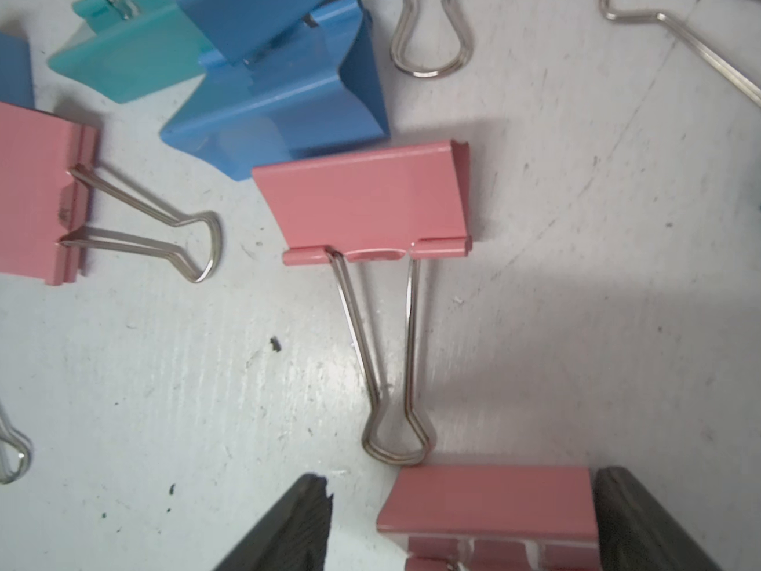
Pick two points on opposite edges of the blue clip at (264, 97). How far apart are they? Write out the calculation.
Physical size ≈ 5.1 cm
Edges: (164, 126), (376, 65)
Size in pixels = √((376 - 164)² + (126 - 65)²) = 221 px
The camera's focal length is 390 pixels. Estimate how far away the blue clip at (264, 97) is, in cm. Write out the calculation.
Depth = focal length × physical size / size in pixels = 390 × 5.1 / 221 = 9.0 cm
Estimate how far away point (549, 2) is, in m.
0.08
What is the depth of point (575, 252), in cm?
8.7
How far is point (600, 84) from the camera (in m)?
0.08
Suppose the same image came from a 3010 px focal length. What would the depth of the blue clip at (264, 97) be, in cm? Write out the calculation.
Depth = focal length × physical size / size in pixels = 3010 × 5.1 / 221 = 69.5 cm
